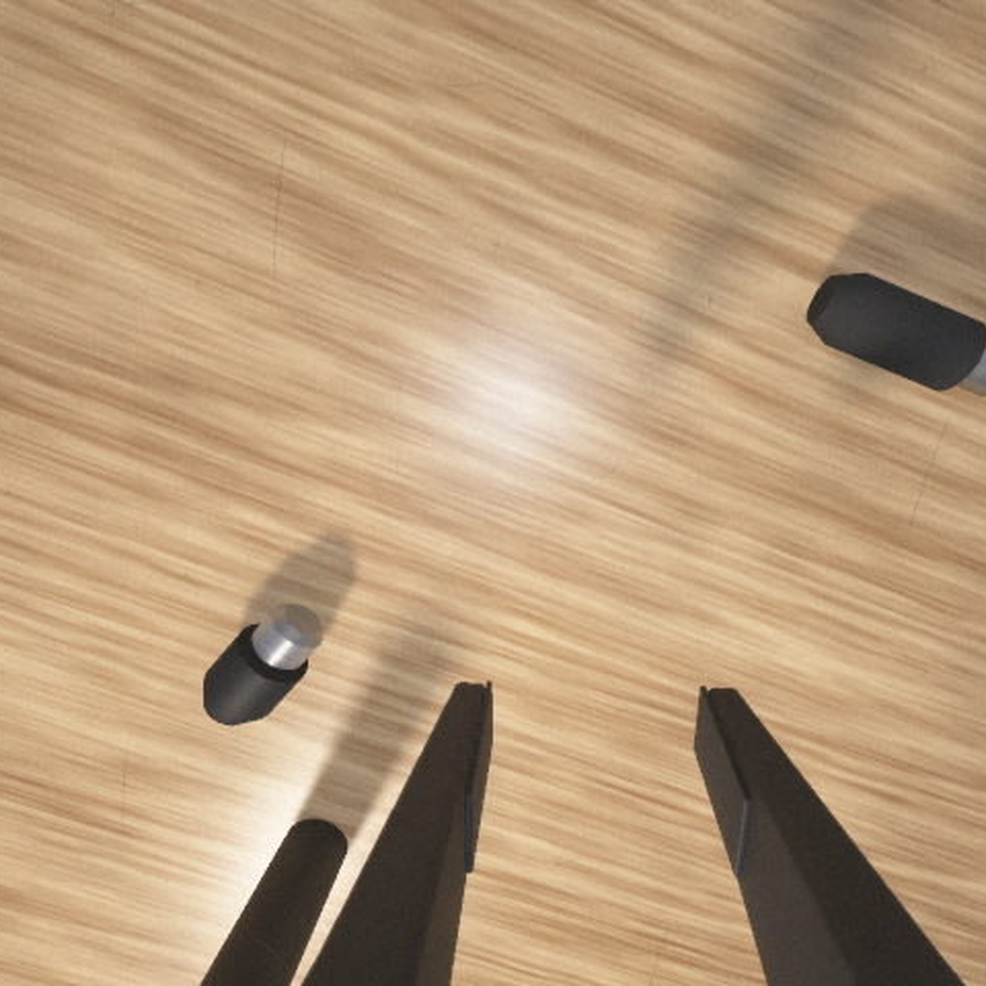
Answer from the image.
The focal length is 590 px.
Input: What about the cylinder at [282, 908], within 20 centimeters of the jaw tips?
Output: yes
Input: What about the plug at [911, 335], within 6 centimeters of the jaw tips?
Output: no
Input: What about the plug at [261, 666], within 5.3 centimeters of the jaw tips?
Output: no
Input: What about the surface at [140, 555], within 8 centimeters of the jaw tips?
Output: no
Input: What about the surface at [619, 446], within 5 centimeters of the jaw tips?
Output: no
